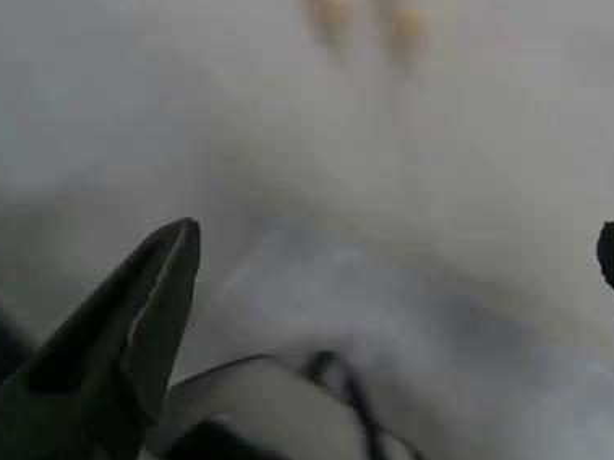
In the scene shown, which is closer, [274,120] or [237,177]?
[274,120]

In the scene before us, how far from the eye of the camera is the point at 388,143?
0.631 metres

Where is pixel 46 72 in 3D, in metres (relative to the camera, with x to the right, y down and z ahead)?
(-0.331, -0.202, 0.728)

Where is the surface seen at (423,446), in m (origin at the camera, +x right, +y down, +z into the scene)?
(0.168, 0.311, 0.740)

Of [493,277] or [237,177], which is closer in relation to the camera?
[493,277]

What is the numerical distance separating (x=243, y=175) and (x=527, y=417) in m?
0.640

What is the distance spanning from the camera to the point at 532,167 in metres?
0.511

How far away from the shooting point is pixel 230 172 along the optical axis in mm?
1031

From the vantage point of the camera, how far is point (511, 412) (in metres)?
0.722

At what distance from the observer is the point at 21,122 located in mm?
731

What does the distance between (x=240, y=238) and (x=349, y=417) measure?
1.389 feet

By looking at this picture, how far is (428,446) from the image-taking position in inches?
29.05

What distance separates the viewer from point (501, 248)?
67.7cm

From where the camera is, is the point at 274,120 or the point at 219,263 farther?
the point at 219,263

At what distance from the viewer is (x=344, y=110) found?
24.54 inches

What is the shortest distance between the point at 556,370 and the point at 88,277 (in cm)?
73.1

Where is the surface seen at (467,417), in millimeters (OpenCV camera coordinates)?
(232, 270, 739)

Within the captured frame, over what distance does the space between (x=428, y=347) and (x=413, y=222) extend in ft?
0.671

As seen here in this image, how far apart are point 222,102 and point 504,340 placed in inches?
21.57

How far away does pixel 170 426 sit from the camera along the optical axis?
825 millimetres

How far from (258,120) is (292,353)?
0.385 meters
